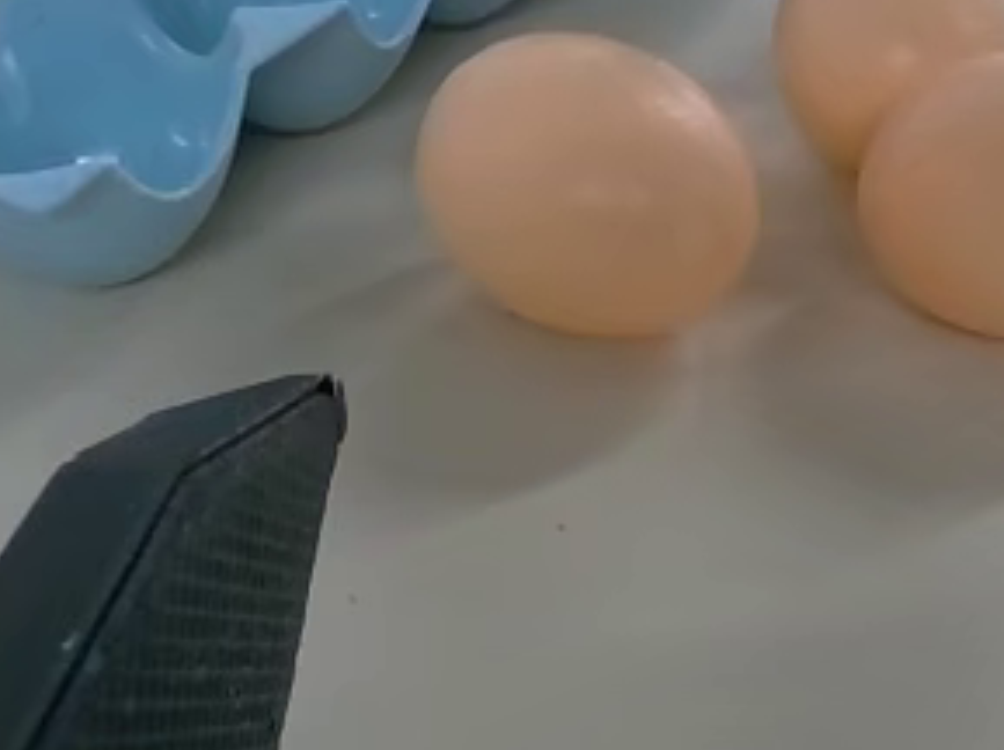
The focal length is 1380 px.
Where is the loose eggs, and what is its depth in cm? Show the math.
Pixel: (588, 182)
Opposite edges: (465, 64), (708, 307)
Size in the image = sqrt((708 - 465)**2 + (307 - 64)**2) = 344 px
True size ~ 4.7 cm
Distance = focal length * true size / size in the image = 1380 * 4.7 / 344 = 18.9 cm
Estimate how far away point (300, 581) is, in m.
0.094
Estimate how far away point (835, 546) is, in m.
0.166
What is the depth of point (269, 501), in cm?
8.6
